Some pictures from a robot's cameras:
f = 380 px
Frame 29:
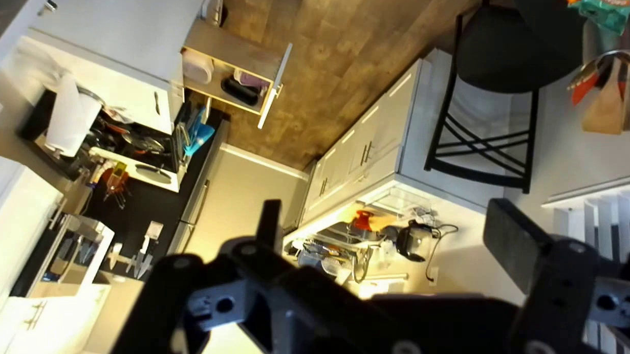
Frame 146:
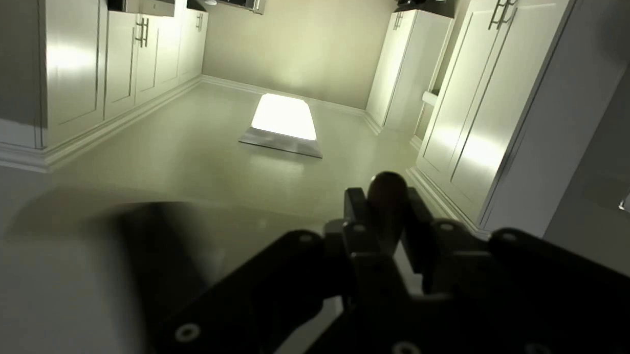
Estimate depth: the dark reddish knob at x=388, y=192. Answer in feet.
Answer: 0.5
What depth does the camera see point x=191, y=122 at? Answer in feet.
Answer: 8.4
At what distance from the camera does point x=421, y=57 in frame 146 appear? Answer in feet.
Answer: 11.6
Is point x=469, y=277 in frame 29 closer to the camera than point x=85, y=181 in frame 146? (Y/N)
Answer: N
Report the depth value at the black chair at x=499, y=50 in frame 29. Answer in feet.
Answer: 5.3
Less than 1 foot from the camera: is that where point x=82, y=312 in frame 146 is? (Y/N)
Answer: N
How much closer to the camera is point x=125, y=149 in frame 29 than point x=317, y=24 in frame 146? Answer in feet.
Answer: 4.5
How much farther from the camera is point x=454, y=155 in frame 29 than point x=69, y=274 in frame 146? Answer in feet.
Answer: 2.9
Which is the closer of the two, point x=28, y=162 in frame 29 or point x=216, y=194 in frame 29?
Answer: point x=28, y=162 in frame 29
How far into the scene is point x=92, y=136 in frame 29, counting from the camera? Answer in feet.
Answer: 8.5
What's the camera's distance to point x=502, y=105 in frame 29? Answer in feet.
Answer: 7.2
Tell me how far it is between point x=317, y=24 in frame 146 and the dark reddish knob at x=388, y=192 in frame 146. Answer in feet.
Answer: 14.2
